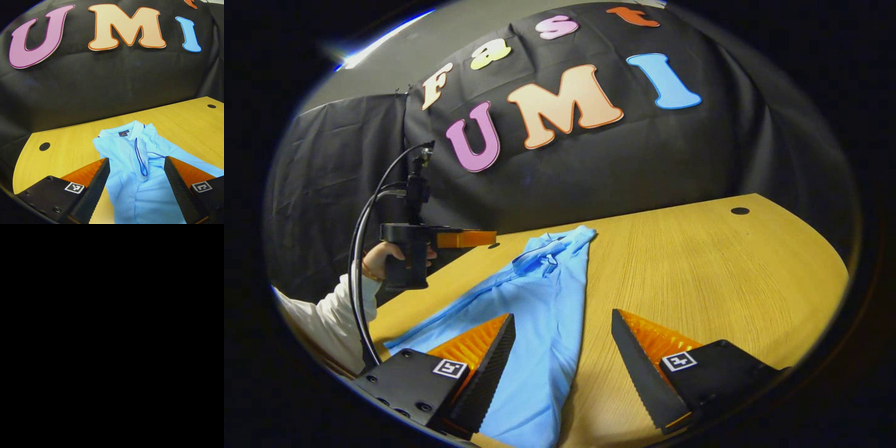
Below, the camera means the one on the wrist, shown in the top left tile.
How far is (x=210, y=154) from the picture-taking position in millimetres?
198

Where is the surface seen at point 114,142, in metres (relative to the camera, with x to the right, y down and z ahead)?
(0.004, 0.106, 0.343)

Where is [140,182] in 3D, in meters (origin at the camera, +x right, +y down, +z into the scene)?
(0.053, 0.177, 0.201)

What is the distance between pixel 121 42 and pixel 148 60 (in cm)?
13.7

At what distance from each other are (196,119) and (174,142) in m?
0.173

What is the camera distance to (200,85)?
49.0 cm

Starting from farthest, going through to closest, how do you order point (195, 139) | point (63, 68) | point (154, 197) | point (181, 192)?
point (63, 68), point (195, 139), point (154, 197), point (181, 192)

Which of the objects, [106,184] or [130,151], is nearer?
[106,184]

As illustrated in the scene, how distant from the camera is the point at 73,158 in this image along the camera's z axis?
0.312 metres

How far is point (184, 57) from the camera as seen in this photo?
0.401m

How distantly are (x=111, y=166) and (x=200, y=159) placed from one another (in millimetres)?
237

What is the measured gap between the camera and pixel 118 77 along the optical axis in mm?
427

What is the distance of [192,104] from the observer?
0.474 m

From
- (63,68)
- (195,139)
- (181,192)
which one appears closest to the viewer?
(181,192)

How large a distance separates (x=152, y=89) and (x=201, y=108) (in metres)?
0.267

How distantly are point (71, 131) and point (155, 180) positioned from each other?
37.8 cm

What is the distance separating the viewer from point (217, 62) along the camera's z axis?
16.81 inches

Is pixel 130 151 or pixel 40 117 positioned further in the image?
pixel 40 117

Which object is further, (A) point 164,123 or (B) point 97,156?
(A) point 164,123

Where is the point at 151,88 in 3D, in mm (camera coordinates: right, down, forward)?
(171, -120, 466)

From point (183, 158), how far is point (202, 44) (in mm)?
670

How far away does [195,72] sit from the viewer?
44.7cm

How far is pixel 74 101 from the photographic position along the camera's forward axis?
1.458 feet
